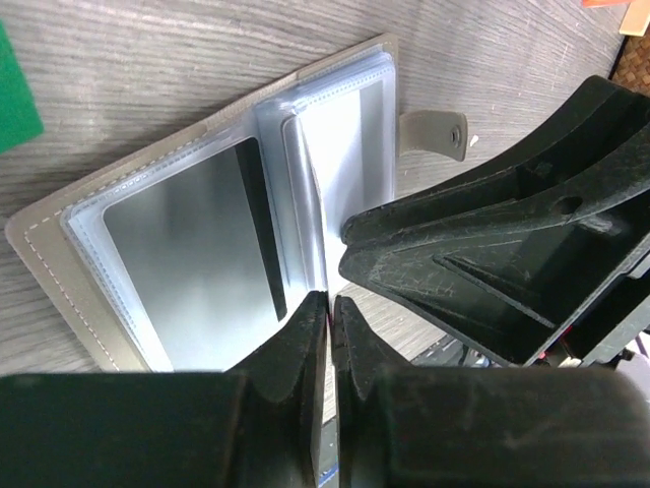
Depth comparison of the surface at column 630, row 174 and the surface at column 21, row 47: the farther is the surface at column 630, row 174.
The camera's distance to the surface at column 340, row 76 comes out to 16.0 centimetres.
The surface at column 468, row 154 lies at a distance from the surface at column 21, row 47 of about 26.2 centimetres.
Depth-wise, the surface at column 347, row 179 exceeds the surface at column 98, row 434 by 14.6 centimetres.
